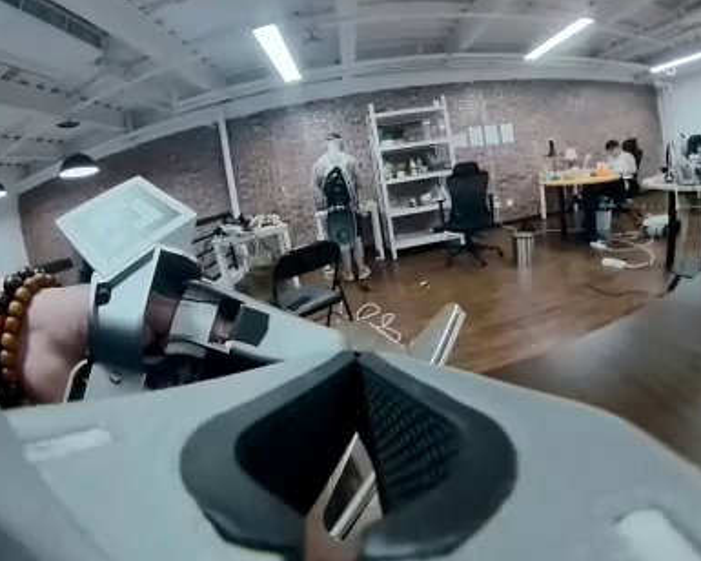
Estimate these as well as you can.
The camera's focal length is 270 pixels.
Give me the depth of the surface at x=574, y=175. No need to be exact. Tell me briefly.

Looks like 9 feet.

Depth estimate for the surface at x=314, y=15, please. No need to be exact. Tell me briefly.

The camera is 7 feet from the surface at x=314, y=15.

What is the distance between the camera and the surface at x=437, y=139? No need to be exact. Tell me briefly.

Its depth is about 10 feet.

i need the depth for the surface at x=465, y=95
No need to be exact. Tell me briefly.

It's 11 feet away.

